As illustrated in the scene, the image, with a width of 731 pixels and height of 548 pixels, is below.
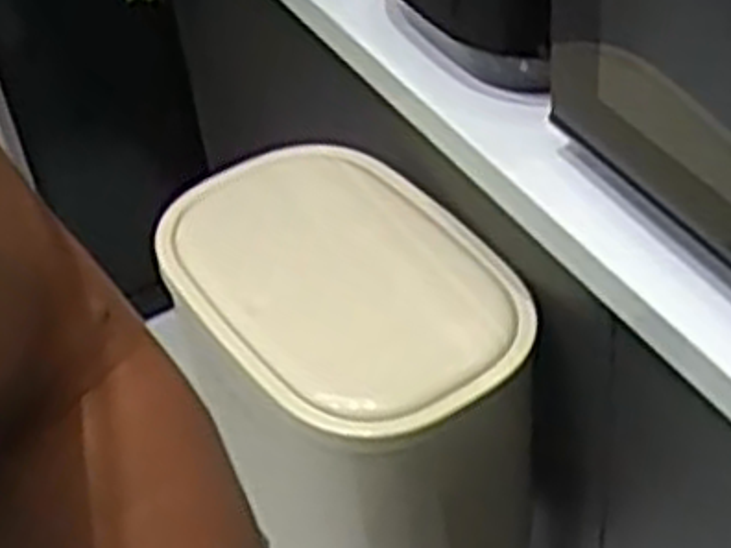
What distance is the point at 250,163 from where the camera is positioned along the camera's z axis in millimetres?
1100

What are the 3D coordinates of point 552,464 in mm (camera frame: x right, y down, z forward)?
(157, 159, 1076)

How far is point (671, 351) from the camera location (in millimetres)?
779

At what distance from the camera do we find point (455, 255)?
1.00 meters

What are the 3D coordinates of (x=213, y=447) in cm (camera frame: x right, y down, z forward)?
(-5.2, 5.9, 43.3)

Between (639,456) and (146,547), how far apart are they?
2.118 ft

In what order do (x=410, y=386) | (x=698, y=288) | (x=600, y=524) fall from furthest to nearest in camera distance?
(x=600, y=524) → (x=410, y=386) → (x=698, y=288)

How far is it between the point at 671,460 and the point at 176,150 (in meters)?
0.72

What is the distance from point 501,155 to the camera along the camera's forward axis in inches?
34.32

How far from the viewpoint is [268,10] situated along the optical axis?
1.16 metres

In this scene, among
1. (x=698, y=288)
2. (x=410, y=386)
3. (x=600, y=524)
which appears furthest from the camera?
(x=600, y=524)

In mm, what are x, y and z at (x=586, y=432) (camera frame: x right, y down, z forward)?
(175, 125, 1014)

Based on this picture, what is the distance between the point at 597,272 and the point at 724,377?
0.378ft

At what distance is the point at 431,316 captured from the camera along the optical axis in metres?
0.95

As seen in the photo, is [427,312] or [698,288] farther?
[427,312]

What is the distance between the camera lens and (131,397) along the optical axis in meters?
0.41

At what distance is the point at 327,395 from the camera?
3.003 ft

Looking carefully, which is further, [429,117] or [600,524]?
[600,524]

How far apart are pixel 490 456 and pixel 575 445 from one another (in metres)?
0.10

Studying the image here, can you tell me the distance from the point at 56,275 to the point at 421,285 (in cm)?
61.2

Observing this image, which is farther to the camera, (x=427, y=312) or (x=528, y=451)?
(x=528, y=451)

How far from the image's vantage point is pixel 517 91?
89.9 centimetres

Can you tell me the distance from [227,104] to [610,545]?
2.046 feet
